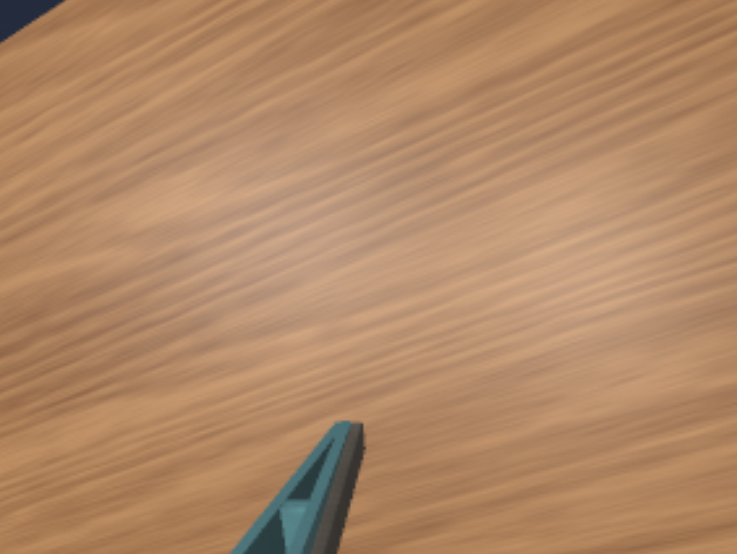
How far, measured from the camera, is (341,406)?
290 millimetres

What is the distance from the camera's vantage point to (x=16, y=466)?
0.368 meters

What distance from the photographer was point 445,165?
269mm

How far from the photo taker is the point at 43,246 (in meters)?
0.357

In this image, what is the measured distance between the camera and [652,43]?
0.237m
